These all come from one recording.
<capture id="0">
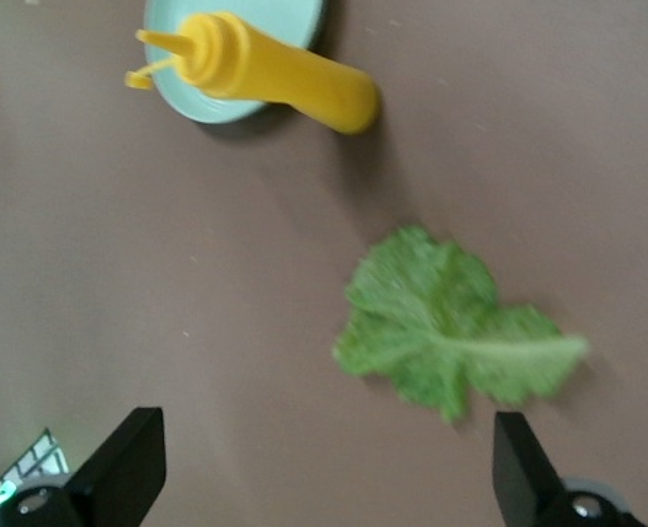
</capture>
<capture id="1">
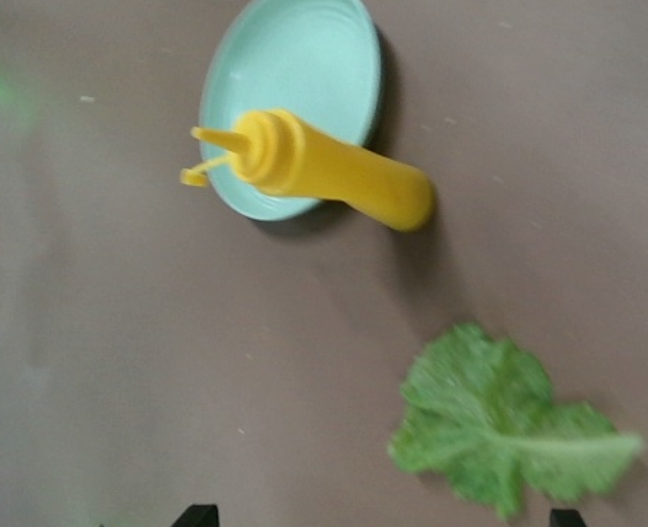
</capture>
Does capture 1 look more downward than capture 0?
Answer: No
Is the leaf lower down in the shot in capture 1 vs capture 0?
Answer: Yes
